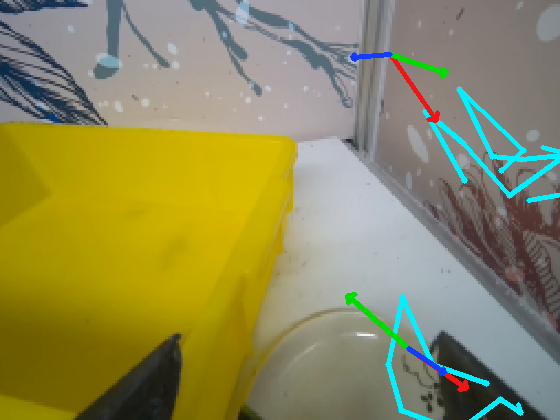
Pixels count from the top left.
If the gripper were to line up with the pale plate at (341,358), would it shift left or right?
right
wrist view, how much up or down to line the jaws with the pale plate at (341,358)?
9.7 centimetres down
